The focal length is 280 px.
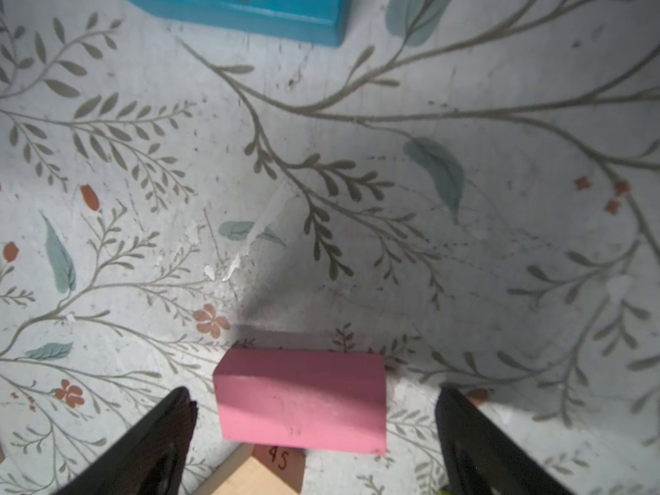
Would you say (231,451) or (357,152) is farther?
(231,451)

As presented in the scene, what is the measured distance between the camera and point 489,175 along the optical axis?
3.35 inches

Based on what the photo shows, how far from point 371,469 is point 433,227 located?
99 mm

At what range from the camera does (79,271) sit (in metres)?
0.11

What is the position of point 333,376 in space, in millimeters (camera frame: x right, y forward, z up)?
(1, 94, -40)

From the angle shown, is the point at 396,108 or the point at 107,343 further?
the point at 107,343

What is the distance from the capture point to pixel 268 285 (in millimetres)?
103

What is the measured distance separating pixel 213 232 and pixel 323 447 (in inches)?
3.15

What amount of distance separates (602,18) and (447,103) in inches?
1.55

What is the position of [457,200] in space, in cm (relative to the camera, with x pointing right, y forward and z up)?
(3.9, 8.8, 1.4)

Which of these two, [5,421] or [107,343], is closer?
[107,343]

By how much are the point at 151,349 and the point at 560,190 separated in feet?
0.52

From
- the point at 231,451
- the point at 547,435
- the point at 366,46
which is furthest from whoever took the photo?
the point at 231,451

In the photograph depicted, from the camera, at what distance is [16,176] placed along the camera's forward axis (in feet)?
0.33

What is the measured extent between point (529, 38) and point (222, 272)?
0.11 m

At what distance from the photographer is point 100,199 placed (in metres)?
0.10

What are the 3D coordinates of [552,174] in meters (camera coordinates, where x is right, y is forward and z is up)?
(0.064, 0.083, 0.020)

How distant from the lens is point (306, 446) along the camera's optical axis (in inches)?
3.84

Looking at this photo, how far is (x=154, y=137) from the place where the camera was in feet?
0.30

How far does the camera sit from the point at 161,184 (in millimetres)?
97

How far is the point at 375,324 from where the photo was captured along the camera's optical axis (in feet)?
0.34

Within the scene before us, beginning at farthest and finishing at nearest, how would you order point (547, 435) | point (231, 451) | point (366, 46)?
1. point (231, 451)
2. point (547, 435)
3. point (366, 46)

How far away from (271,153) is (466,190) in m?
0.06
